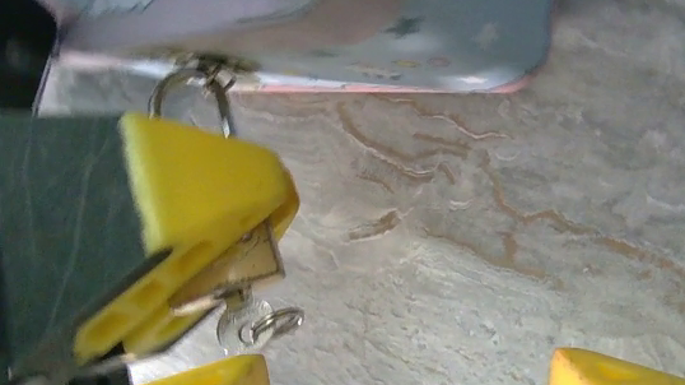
Camera's-eye view: which sideways move, right or left, would carry the gripper clear of the padlock near (237, 258)?
Right.
If the gripper's lateral error is its position minus the padlock near (237, 258)'s, with rightward positive in the camera view, is that error negative or positive?
Positive.
